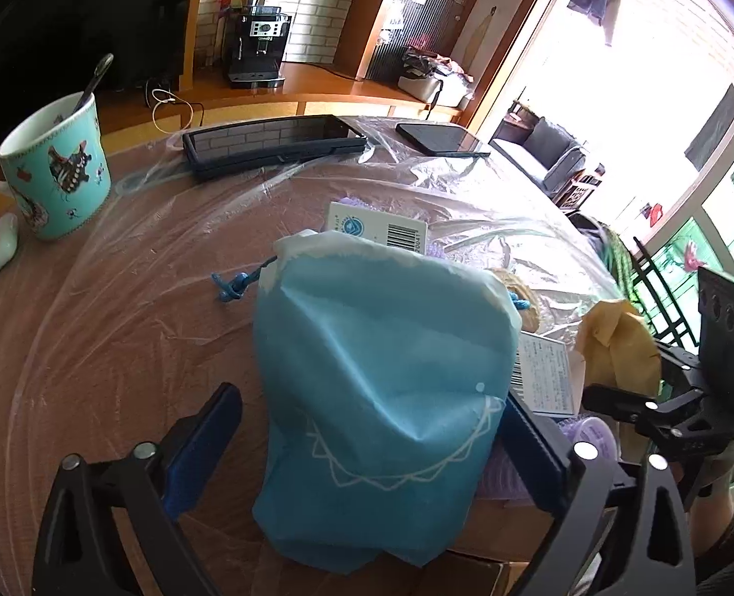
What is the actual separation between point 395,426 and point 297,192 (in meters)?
0.185

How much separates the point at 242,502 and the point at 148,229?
0.542 feet

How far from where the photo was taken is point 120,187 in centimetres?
16.3

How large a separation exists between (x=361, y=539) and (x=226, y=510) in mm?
66

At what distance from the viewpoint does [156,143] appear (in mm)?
199

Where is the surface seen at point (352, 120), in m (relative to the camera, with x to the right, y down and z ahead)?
(-0.016, -0.201, 0.303)

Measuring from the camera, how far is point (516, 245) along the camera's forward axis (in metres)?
0.263

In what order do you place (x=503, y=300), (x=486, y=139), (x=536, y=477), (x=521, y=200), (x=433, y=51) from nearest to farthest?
(x=536, y=477) < (x=503, y=300) < (x=521, y=200) < (x=433, y=51) < (x=486, y=139)

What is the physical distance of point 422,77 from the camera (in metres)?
1.197

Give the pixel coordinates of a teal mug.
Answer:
(51, 170)

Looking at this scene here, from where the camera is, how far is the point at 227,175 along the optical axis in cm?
19.8

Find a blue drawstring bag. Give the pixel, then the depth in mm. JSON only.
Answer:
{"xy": [381, 379], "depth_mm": 80}

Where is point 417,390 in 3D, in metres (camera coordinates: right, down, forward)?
(0.014, 0.026, 0.081)

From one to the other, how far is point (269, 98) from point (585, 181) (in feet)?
6.979

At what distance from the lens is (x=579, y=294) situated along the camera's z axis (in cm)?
26.1

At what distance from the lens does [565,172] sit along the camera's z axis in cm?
162.3

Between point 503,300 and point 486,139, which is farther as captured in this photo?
point 486,139

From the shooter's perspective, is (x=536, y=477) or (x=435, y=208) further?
(x=435, y=208)

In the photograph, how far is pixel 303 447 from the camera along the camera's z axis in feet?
0.253
